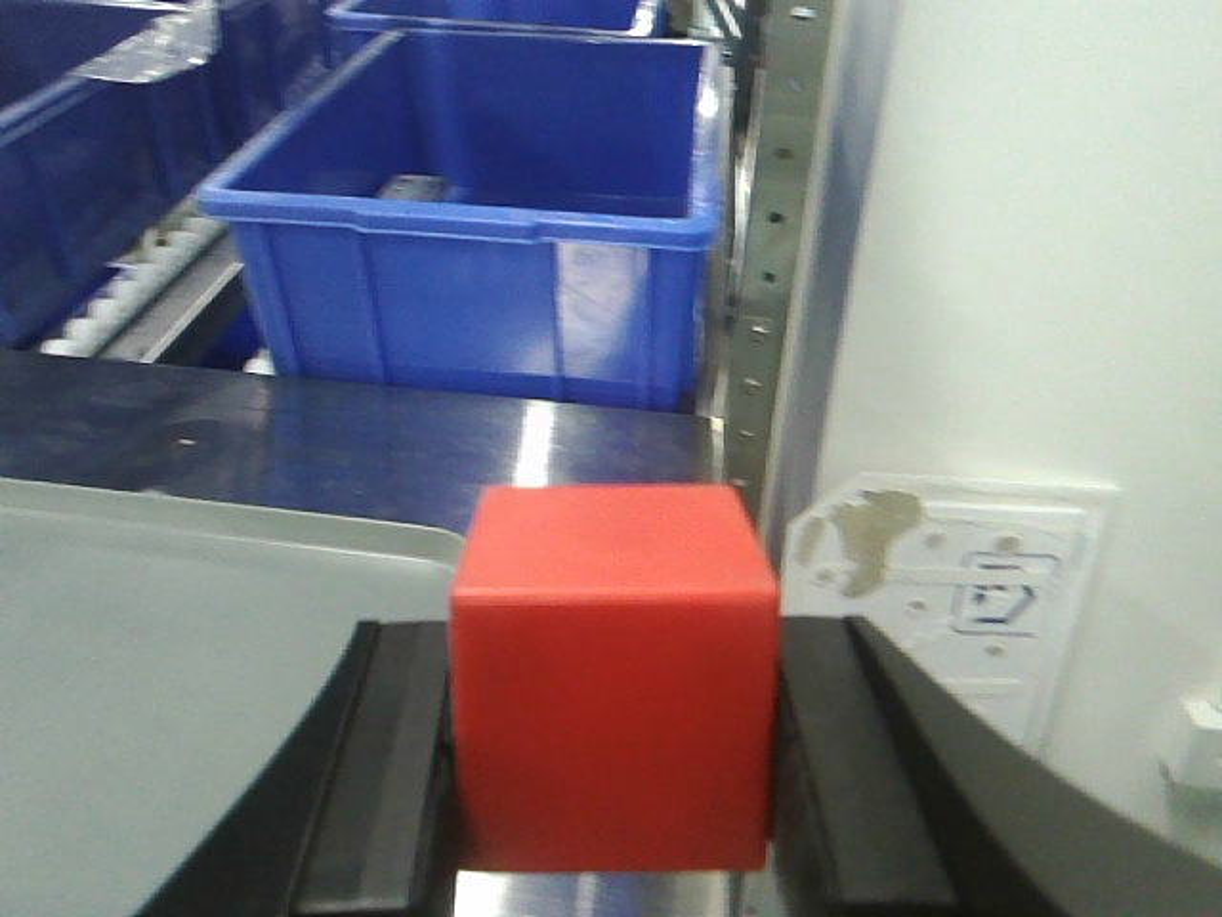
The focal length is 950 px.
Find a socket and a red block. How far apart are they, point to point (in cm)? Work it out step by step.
Socket: pixel (955, 575), depth ≈ 95.0 cm
Red block: pixel (615, 669), depth ≈ 9.4 cm
Gap in the image plane ≈ 36.7 cm
Depth gap = 95.0 - 9.4 = 85.6 cm
Straight-line distance = √(gap in the image plane² + depth gap²) = √(36.7² + 85.6²) = 93.1 cm
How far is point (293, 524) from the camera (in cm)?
51.0
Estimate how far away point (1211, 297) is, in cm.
81.4
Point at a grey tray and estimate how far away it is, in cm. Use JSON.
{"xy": [155, 669], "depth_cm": 42.9}
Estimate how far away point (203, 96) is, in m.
1.016
